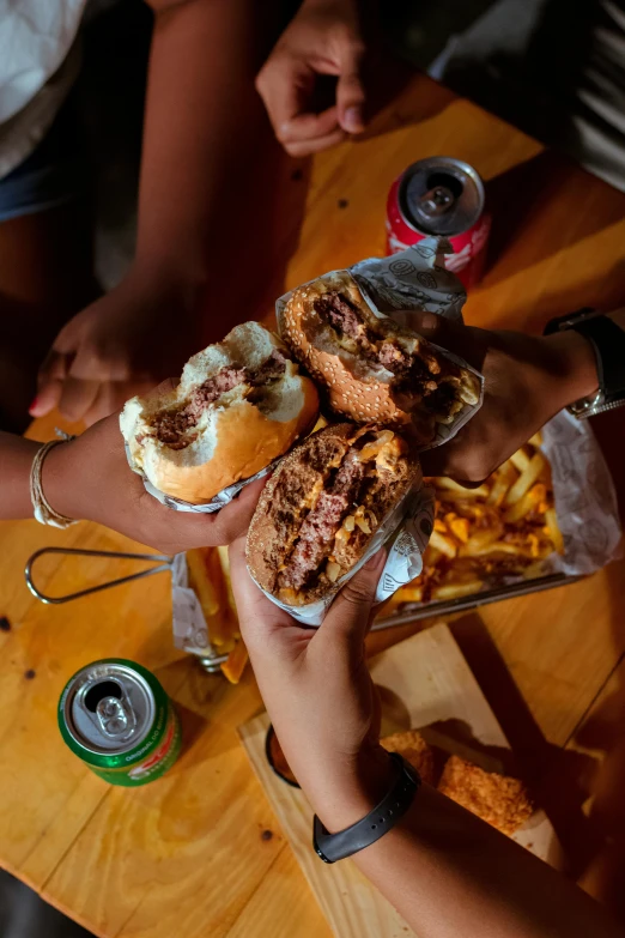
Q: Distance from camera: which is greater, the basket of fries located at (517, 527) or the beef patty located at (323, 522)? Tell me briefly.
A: It's the basket of fries.
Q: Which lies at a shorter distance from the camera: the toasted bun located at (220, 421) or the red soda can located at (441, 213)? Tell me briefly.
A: The toasted bun, by the look of it.
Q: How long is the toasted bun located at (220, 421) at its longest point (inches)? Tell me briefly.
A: About 3.8 inches.
